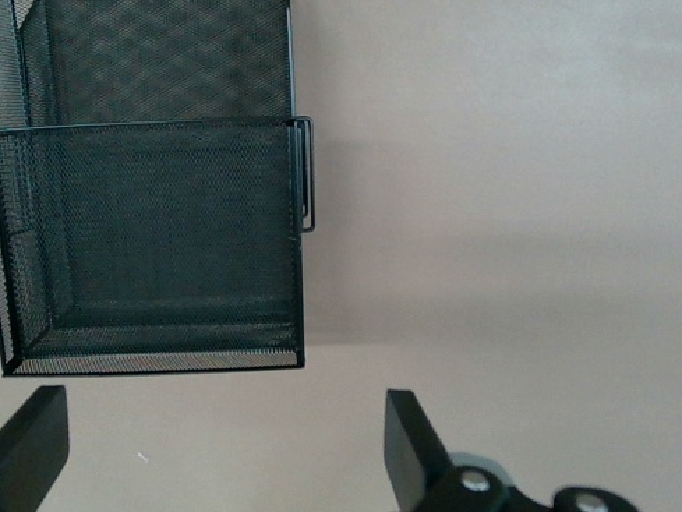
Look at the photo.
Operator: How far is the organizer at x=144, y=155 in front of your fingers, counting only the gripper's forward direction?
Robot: Looks like 39.8 cm.
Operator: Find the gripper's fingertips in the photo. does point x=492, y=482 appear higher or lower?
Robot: Point x=492, y=482 is lower in the photo.
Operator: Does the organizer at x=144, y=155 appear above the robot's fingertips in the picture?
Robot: Yes.
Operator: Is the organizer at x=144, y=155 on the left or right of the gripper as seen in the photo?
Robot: My answer: left.
